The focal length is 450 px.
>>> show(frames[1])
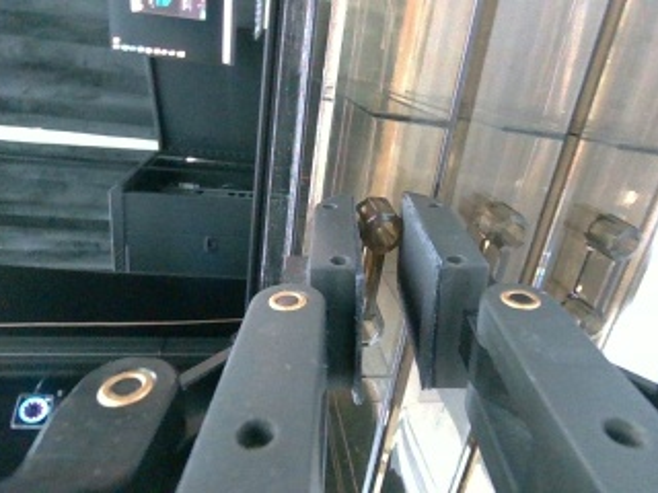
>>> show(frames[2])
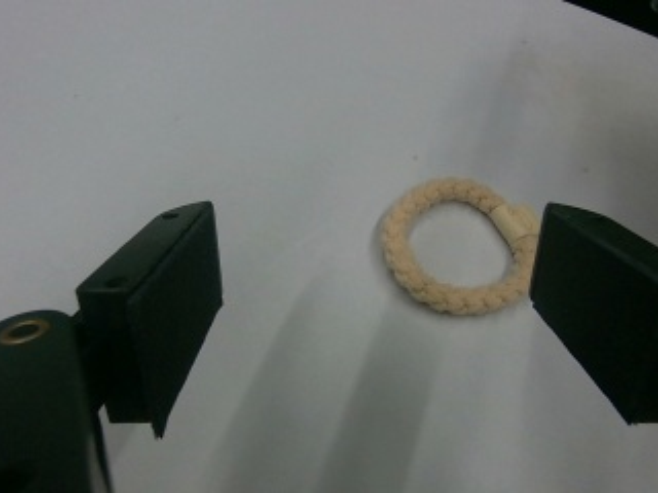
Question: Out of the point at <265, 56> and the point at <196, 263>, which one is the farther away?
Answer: point at <265, 56>

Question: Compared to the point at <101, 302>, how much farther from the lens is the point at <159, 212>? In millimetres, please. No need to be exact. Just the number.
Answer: 85

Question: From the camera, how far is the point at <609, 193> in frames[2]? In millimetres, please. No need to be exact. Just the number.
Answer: 182

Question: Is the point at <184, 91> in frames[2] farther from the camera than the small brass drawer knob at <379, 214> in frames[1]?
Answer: Yep.

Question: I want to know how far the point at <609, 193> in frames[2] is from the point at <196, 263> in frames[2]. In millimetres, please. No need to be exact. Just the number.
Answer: 172

